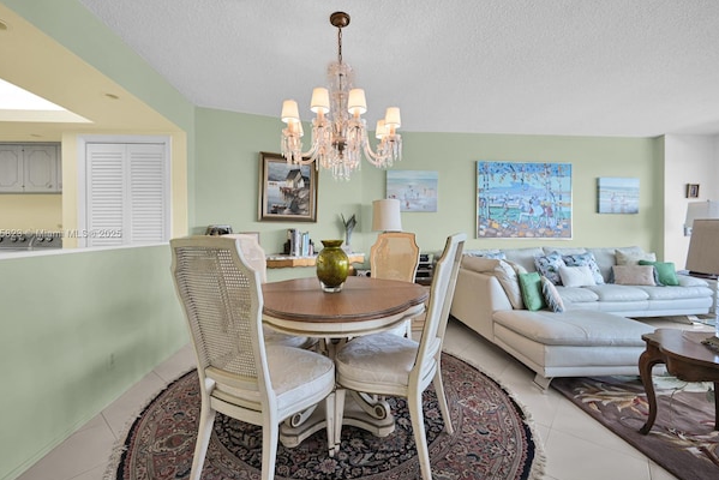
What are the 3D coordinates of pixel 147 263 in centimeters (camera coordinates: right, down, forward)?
(-162, 18, 237)

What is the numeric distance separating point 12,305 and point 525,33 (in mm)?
3337

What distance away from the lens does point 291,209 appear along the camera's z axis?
390 centimetres

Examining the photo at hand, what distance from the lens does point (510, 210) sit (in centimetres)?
456

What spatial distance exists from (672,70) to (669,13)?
1.01 m

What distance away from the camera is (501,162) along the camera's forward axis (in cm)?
455

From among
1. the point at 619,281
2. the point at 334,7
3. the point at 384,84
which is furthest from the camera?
the point at 619,281

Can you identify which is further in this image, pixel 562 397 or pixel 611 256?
pixel 611 256

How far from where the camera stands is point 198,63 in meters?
2.56

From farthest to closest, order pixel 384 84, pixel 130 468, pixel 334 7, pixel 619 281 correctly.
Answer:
1. pixel 619 281
2. pixel 384 84
3. pixel 334 7
4. pixel 130 468

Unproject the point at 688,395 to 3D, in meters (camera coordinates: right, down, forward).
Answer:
(2.17, 1.03, 2.17)

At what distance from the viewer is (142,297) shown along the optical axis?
2.34 m

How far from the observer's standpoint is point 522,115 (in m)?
3.87

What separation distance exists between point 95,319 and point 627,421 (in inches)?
125

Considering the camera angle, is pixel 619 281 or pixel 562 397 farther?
pixel 619 281

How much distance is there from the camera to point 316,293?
1.83 m

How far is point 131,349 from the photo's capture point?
223 centimetres

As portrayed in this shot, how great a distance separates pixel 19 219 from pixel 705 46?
7.39m

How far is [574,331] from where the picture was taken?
7.27 ft

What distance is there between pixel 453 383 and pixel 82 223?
384 cm

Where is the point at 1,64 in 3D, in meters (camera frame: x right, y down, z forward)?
(-2.17, -1.07, 1.84)

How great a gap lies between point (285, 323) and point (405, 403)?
44.5 inches

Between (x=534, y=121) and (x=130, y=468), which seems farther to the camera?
(x=534, y=121)
